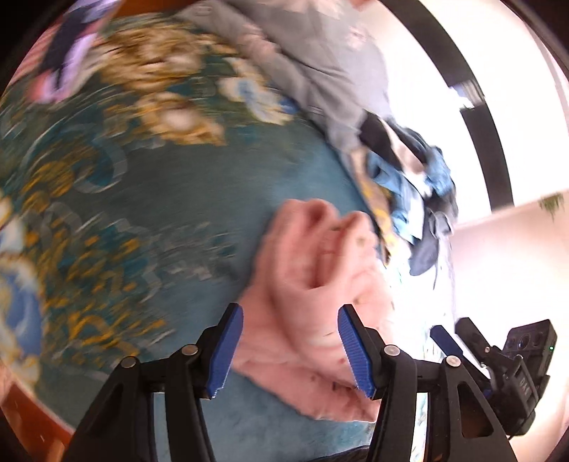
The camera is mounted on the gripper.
Where in the image do you see a teal floral bedspread, and how far from the camera (in mm)? Don't guess: give not visible if it isn't shown.
Answer:
<160, 199>, 189 mm
